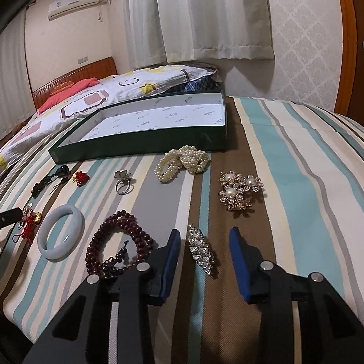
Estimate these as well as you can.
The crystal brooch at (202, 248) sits 11 cm from the camera.
